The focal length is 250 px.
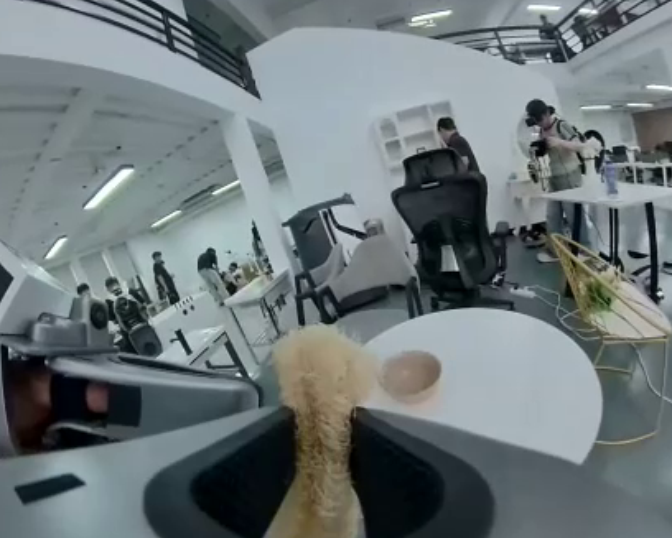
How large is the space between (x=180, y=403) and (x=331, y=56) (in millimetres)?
3922

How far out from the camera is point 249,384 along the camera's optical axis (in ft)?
0.381

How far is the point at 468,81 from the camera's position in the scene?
8.245 ft

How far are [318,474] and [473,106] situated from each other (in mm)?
3686

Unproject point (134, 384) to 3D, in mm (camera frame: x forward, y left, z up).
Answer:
(84, 89, -50)

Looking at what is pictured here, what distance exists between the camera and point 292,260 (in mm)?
2866

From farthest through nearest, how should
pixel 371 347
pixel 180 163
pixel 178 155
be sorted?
pixel 180 163, pixel 178 155, pixel 371 347

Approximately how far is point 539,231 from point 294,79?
3757mm

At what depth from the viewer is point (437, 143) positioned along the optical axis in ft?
9.268

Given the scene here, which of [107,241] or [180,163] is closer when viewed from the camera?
[180,163]

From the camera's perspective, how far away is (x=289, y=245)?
2875 millimetres

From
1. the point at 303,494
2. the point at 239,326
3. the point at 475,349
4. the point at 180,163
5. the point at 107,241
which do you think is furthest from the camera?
the point at 107,241

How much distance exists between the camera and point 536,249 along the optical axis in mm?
2407

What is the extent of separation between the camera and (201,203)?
4.932 metres

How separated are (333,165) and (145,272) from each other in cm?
529.9

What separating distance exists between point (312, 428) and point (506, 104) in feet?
12.682

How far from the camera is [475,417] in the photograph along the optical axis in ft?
1.073

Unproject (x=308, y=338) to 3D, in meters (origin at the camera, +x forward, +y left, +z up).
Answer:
(0.107, 0.012, -0.031)

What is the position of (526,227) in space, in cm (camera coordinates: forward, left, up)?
(282.0, -247.6, 57.0)

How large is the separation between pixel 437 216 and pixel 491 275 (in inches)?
17.95

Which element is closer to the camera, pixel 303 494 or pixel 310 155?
pixel 303 494

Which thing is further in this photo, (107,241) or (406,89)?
(107,241)

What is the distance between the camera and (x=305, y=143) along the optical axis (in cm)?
322.2
